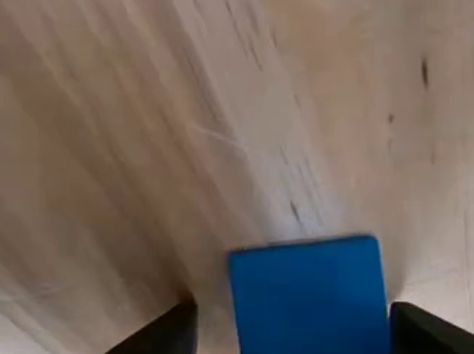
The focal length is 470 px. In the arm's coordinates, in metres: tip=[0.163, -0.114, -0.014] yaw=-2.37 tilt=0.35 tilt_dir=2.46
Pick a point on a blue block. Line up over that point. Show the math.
Blue block: at (307, 286)
Going straight down, the gripper lands at: (298, 321)
Offset right in the picture ≈ 0.000 m
Offset up in the picture ≈ 0.016 m
Picture right, in the arm's axes = (cos(yaw), sin(yaw)) = (cos(-2.37), sin(-2.37)) = (-0.717, -0.697)
Picture up, in the arm's axes = (-sin(yaw), cos(yaw)) = (0.697, -0.717)
Move = offset right × picture right + offset up × picture up = 0.000 × (-0.717, -0.697) + 0.016 × (0.697, -0.717) = (0.011, -0.011) m
New position = tip + move = (0.163, -0.114) + (0.011, -0.011) = (0.174, -0.125) m
Length of the move = √(0.011² + (-0.011)²) = 0.016 m
Lined up already (within 0.02 m)? 0.016 < 0.02, so yes
